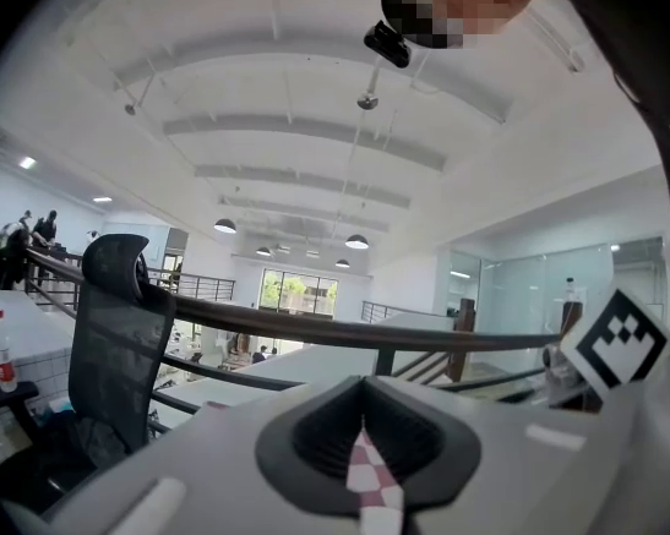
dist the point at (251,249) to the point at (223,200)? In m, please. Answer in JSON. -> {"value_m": 1.82}
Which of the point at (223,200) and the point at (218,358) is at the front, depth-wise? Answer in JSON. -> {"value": "point at (223,200)"}
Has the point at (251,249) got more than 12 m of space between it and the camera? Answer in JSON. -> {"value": false}
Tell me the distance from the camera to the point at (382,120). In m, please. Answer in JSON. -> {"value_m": 2.38}
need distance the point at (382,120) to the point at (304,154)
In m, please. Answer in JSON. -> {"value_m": 1.67}
